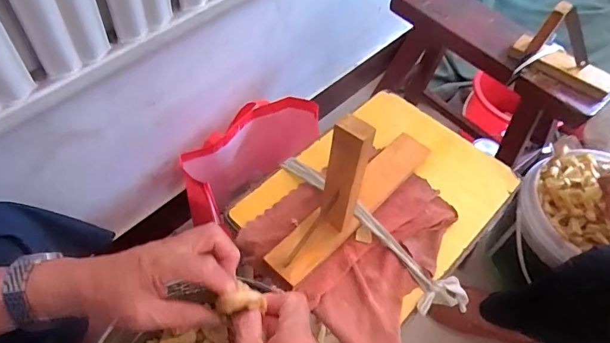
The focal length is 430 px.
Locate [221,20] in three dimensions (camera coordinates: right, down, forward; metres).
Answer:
(-0.128, -0.228, 0.655)

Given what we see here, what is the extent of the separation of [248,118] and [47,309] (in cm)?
52.7

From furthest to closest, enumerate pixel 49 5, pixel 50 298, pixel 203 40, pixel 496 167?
1. pixel 203 40
2. pixel 496 167
3. pixel 49 5
4. pixel 50 298

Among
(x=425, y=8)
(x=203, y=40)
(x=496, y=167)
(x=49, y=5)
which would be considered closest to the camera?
(x=49, y=5)

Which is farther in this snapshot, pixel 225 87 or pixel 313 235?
pixel 225 87

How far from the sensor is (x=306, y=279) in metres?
0.467

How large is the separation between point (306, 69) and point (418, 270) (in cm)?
64.4

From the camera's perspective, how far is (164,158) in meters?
0.788

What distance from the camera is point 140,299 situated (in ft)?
1.110

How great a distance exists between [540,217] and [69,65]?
2.536 ft

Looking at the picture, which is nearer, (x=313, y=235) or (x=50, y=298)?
(x=50, y=298)

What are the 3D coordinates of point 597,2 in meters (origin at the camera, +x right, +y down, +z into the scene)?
(0.736, -0.426, 1.158)

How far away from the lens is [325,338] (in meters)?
0.855

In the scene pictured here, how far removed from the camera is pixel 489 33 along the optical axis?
2.729 feet

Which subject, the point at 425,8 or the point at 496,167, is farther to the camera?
the point at 425,8

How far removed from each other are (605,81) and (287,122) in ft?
1.743

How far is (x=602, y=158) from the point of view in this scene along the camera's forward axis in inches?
34.00

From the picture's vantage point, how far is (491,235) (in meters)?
0.944

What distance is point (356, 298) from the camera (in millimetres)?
460

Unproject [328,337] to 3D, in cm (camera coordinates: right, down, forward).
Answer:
(4.5, 33.0, 85.9)

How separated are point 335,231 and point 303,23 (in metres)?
0.547

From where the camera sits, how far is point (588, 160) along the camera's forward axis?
0.866 meters

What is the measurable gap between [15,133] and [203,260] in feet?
1.042
